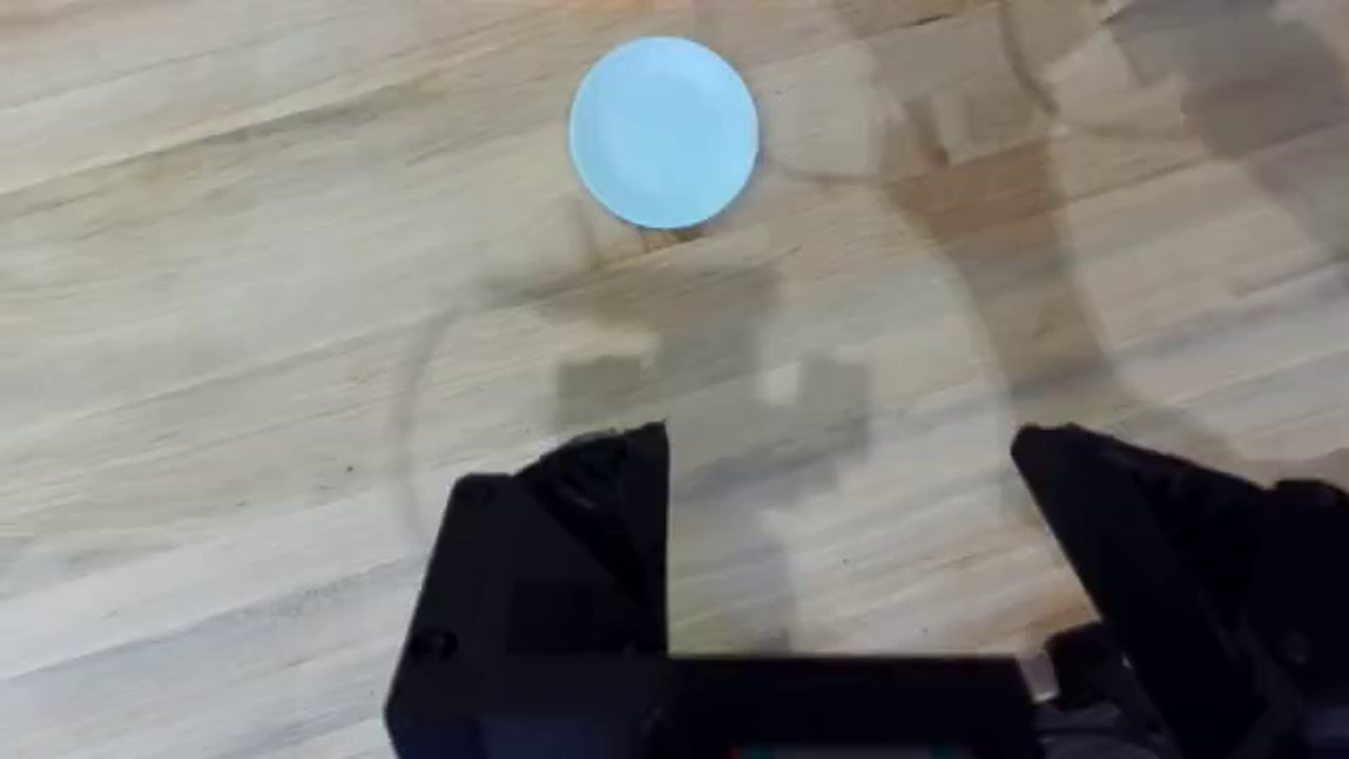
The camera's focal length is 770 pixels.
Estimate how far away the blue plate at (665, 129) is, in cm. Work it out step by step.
Real size ≈ 11.7 cm
Edge pixels: (568, 134), (759, 134)
Apparent size = 759 − 568 = 191 px
Distance = focal length × real size / apparent size = 770 × 11.7 / 191 = 47.2 cm
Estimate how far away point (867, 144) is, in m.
0.483
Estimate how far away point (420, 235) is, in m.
0.466
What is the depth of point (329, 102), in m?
0.458
